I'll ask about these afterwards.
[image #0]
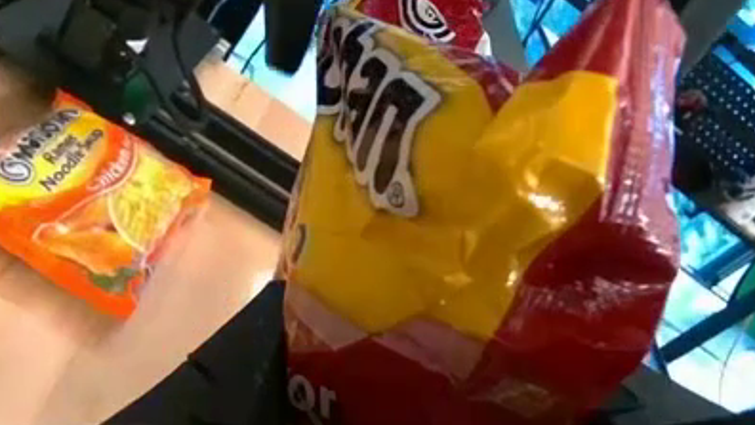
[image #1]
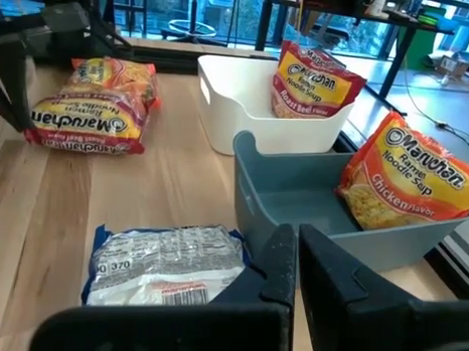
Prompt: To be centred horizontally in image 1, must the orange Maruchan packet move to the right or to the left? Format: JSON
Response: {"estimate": "left"}

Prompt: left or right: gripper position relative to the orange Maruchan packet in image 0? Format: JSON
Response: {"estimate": "right"}

